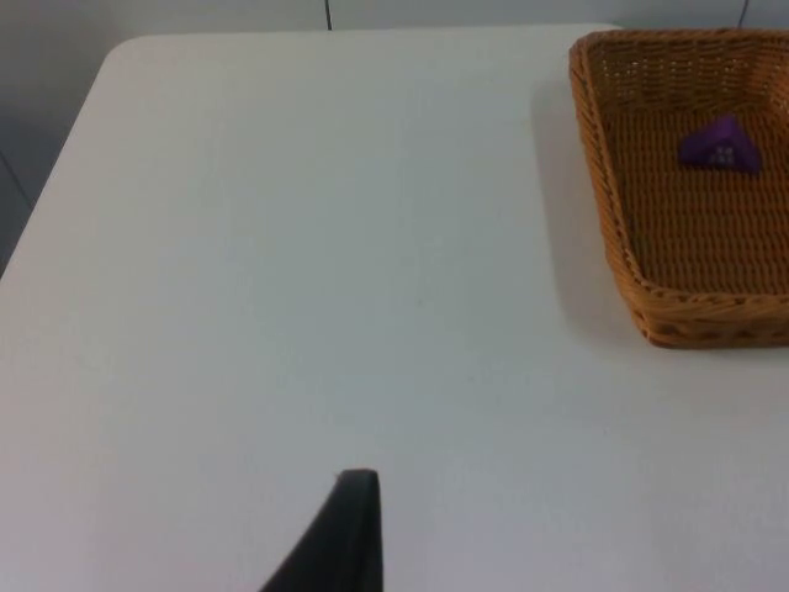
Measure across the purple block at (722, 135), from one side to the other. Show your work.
Real size ≈ 4.0 cm
Opposite edges: (718, 167), (725, 116)
Size in pixels = sqrt((725 - 718)^2 + (167 - 116)^2) = 51 px
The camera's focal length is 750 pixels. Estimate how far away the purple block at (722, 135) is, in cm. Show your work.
Depth = focal length * real size / size in pixels = 750 * 4.0 / 51 = 58.8 cm
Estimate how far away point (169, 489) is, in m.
0.44
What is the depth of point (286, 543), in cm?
41.6
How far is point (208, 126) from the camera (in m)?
0.67
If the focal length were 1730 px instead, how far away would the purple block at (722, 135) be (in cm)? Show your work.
Depth = focal length * real size / size in pixels = 1730 * 4.0 / 51 = 135.7 cm
